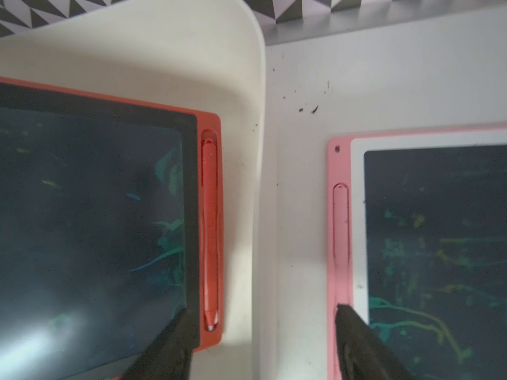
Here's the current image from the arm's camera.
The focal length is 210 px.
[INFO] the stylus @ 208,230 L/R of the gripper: Left
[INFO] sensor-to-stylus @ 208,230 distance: 0.152 m
